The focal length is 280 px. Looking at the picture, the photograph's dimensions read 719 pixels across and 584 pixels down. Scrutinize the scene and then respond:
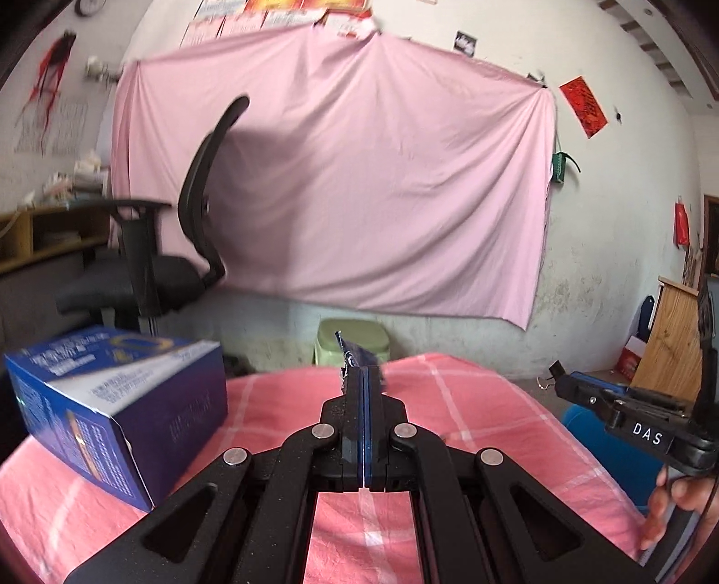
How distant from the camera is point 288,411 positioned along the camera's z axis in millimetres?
237

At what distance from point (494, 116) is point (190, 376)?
4.173 ft

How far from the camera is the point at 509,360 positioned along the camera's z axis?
1245mm

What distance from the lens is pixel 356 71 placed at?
827mm

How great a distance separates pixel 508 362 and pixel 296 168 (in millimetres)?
1303

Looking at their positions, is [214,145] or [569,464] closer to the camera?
[569,464]

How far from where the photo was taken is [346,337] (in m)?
0.895

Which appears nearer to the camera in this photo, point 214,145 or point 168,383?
point 168,383

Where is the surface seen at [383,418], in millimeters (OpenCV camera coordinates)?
(8, 43, 88)

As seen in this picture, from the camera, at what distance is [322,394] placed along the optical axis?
10.48 inches

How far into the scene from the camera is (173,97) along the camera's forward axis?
29.03 inches

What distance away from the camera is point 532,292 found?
102.4 centimetres

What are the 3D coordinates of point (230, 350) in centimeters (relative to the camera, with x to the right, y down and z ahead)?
(-55.4, 24.8, 110.1)

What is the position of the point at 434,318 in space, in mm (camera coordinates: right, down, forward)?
(313, 107, 1139)

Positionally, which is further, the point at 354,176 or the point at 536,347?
the point at 536,347

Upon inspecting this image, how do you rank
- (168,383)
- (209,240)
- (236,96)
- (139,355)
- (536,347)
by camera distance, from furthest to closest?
1. (536,347)
2. (236,96)
3. (209,240)
4. (139,355)
5. (168,383)

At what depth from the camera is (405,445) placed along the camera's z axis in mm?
72

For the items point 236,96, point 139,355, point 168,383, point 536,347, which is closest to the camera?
point 168,383

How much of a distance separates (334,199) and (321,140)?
0.748ft

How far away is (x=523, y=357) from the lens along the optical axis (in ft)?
4.108

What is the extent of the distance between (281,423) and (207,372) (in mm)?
78

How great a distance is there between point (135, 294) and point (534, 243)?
1.349 meters

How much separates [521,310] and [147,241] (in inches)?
51.63
